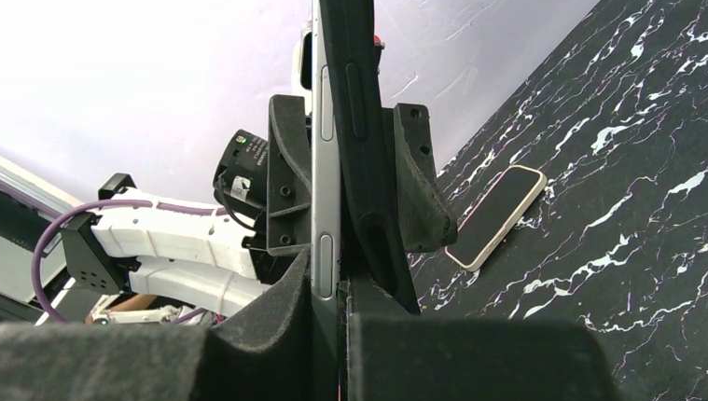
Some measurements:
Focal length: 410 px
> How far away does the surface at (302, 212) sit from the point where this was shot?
roughly 0.236 m
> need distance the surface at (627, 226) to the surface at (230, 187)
roughly 0.354 m
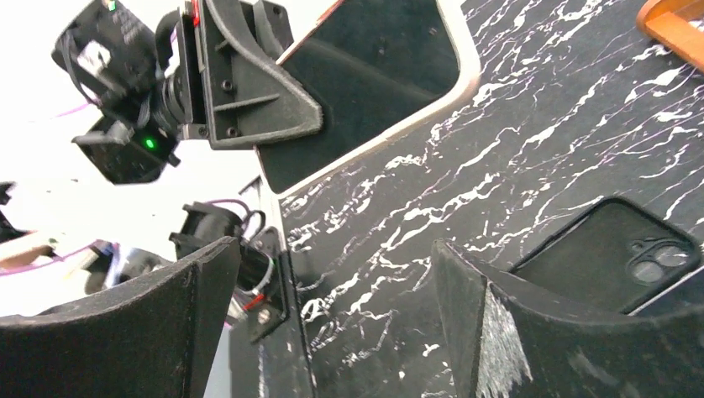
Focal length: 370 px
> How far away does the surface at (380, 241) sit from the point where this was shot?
roughly 0.438 m
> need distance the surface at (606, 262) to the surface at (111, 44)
roughly 0.390 m
